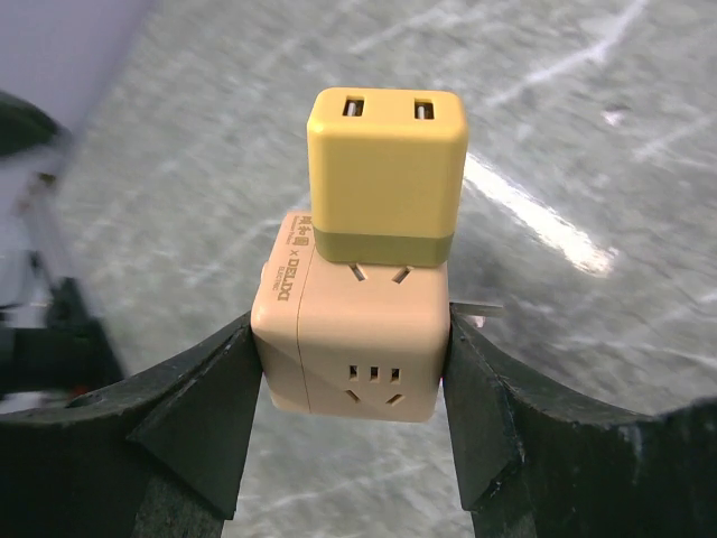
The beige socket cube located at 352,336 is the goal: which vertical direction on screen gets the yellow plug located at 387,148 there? down
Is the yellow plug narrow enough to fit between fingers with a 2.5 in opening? Yes.
